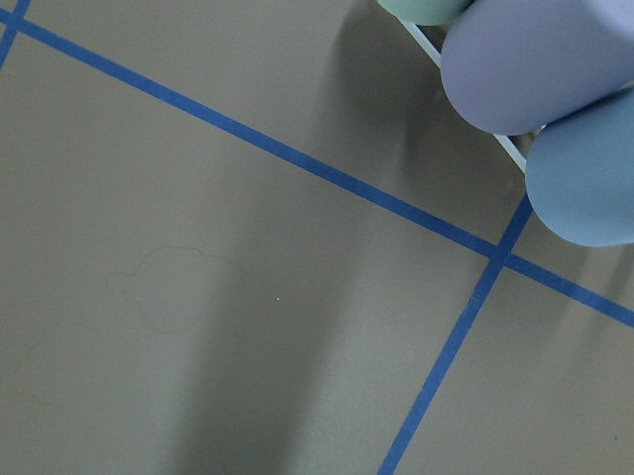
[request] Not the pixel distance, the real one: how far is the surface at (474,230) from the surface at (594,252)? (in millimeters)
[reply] 80
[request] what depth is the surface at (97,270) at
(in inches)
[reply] 13.5
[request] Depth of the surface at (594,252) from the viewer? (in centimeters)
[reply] 30.5
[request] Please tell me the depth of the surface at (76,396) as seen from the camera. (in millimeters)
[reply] 347
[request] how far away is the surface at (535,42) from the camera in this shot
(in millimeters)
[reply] 181
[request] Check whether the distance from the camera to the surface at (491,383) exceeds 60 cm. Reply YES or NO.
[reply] NO
